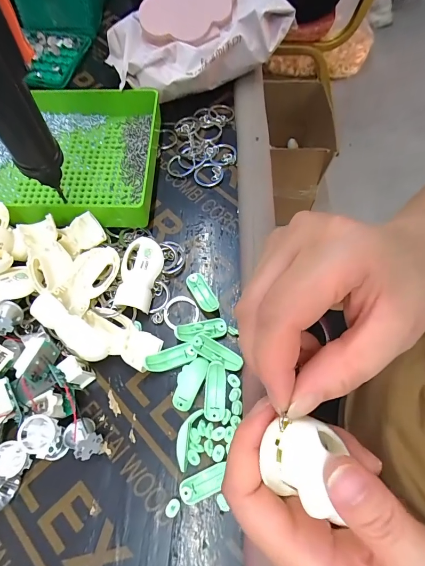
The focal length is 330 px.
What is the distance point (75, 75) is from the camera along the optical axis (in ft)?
1.341

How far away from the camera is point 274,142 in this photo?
1.384m

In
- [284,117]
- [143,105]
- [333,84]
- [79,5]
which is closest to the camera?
[143,105]

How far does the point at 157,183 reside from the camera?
1.102ft

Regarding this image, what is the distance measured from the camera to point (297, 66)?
1.476m

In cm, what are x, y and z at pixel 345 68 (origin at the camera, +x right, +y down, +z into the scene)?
(57.3, -92.5, 148.8)

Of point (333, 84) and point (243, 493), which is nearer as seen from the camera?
point (243, 493)

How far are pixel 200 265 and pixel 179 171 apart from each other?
0.111 metres

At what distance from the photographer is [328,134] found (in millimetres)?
1412

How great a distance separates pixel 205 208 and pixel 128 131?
0.120 m

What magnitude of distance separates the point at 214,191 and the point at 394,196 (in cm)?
128.9

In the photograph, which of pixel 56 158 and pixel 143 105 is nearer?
pixel 56 158

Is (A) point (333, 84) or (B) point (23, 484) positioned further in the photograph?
(A) point (333, 84)

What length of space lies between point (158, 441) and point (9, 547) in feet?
0.373

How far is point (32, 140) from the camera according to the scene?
227 millimetres

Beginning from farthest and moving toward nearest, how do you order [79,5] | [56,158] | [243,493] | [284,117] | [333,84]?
[333,84] > [284,117] > [79,5] > [56,158] > [243,493]

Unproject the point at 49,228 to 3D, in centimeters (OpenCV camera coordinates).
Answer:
(-13.2, -4.4, 26.6)

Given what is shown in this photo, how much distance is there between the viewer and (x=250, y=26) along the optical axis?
0.335m

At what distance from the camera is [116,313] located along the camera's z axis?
270mm

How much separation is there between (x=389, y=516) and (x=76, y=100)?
41.0cm

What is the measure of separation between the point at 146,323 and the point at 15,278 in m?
0.110

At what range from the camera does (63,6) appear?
415 mm

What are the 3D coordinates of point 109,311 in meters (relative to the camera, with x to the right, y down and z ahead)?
(-0.086, 0.024, 0.271)
